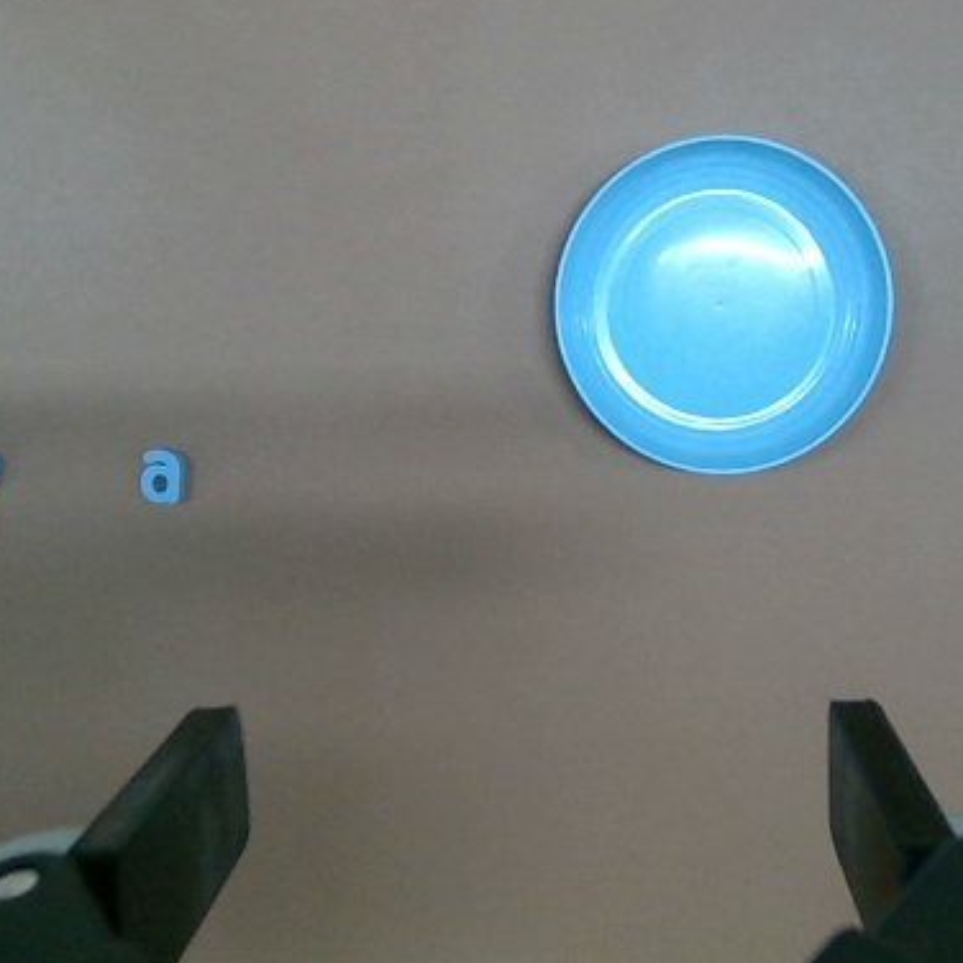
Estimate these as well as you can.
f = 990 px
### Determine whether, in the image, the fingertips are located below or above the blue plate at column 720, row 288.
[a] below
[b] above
[a]

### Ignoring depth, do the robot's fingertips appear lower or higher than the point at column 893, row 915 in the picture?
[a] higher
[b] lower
[a]

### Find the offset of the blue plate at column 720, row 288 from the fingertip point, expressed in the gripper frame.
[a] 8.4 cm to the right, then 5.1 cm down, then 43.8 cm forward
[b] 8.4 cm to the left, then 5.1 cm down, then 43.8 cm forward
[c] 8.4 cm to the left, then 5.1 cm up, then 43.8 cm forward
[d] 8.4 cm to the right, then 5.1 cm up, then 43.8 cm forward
[d]

